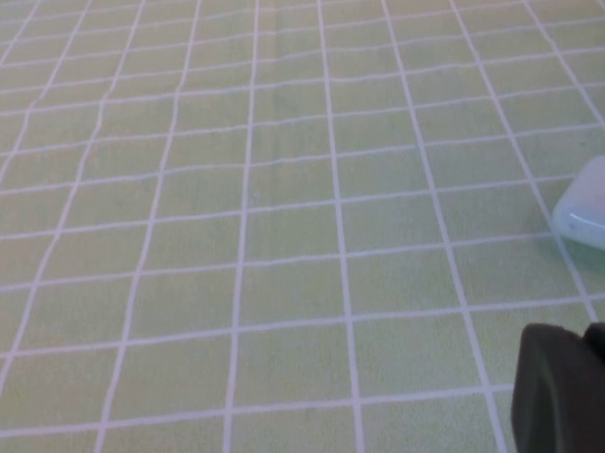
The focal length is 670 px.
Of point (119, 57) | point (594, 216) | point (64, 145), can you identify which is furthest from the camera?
point (119, 57)

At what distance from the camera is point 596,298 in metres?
0.275

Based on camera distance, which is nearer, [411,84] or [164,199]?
[164,199]

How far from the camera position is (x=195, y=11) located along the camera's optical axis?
0.540 meters

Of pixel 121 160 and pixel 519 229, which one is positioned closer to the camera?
pixel 519 229

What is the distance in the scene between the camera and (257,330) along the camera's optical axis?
285 mm

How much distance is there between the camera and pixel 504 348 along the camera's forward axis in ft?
0.860

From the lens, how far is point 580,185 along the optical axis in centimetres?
30.1

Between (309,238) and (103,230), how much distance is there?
0.108 m

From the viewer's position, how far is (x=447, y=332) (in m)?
0.271

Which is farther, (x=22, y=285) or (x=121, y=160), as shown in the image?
(x=121, y=160)

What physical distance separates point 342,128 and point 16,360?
210mm

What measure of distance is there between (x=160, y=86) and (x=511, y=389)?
0.310 metres

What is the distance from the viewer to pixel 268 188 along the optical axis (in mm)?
358

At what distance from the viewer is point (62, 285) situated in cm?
32.2

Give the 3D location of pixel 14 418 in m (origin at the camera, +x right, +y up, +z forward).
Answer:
(-0.113, -0.076, 0.268)

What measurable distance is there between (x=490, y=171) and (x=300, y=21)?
0.224 metres

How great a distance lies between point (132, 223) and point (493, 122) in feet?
0.666

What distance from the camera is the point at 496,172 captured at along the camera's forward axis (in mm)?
343

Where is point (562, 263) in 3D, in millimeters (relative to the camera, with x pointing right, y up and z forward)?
(112, -16, 291)

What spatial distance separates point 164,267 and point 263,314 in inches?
2.39

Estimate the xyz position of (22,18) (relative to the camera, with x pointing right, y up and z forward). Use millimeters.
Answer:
(-233, 174, 573)

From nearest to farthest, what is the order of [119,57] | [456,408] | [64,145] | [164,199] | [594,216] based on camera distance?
[456,408] < [594,216] < [164,199] < [64,145] < [119,57]
